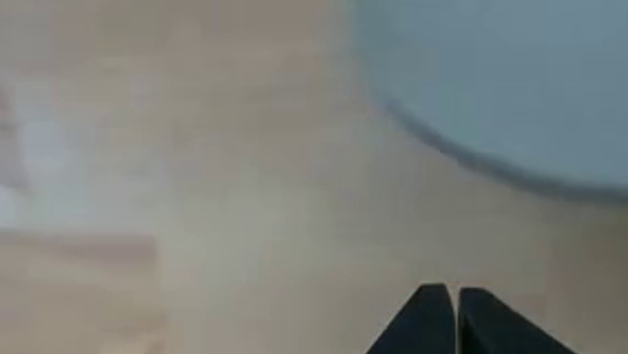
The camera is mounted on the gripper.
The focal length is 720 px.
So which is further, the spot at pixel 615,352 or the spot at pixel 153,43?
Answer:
The spot at pixel 153,43.
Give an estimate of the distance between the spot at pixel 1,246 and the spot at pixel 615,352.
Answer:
0.184 meters.
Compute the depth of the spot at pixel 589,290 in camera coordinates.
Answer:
0.123 meters.
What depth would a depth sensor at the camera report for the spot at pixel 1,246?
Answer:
0.231 meters.
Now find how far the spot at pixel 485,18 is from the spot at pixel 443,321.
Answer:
0.054 meters.
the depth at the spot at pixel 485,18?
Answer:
0.118 meters.
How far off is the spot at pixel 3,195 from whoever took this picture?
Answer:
0.225 meters.
